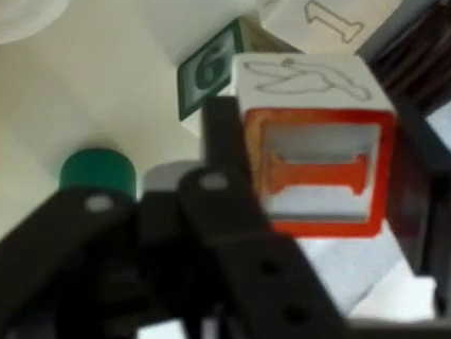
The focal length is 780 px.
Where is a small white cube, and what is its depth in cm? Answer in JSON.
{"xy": [321, 172], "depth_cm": 15.6}
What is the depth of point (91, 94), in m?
0.270
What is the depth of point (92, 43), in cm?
25.8
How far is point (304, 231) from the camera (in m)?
0.160
